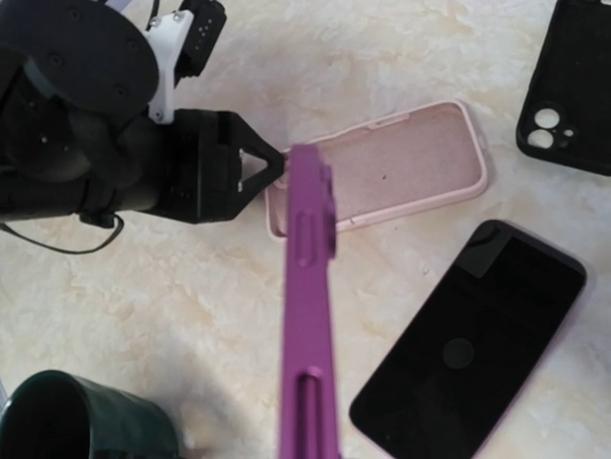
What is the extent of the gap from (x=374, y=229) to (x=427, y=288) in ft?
0.18

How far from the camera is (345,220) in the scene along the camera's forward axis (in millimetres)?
325

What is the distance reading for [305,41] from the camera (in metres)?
0.43

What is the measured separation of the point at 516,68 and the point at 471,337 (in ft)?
0.65

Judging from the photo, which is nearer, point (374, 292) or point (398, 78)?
point (374, 292)

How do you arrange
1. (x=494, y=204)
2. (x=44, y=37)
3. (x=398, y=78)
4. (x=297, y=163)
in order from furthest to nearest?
(x=398, y=78) > (x=494, y=204) > (x=44, y=37) > (x=297, y=163)

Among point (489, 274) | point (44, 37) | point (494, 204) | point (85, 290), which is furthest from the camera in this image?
point (85, 290)

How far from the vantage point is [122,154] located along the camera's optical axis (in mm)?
207

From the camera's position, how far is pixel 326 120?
1.227 feet

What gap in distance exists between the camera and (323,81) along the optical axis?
0.39 meters

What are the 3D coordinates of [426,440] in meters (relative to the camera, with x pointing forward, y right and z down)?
(0.240, 0.066, 0.110)

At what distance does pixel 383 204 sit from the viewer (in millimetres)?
321

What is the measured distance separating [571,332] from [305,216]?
0.692 feet

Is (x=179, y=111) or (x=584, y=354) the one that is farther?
(x=179, y=111)

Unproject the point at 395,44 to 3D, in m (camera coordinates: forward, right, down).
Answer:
(0.382, 0.078, -0.152)

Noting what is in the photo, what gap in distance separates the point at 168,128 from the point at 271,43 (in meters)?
0.21

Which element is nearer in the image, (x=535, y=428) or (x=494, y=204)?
(x=535, y=428)

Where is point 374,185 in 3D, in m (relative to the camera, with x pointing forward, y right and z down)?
(0.330, 0.051, -0.031)

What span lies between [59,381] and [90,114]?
6.92 inches

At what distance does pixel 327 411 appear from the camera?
6.0 centimetres

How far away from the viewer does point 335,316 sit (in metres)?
0.30

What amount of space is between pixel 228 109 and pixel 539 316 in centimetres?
30.6

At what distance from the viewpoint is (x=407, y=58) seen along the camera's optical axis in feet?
1.21
